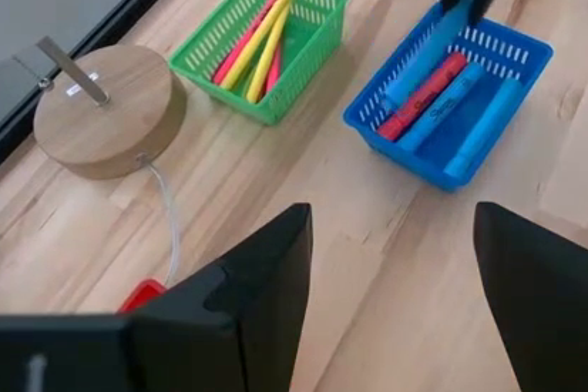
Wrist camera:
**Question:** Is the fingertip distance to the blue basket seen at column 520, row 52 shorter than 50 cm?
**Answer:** Yes

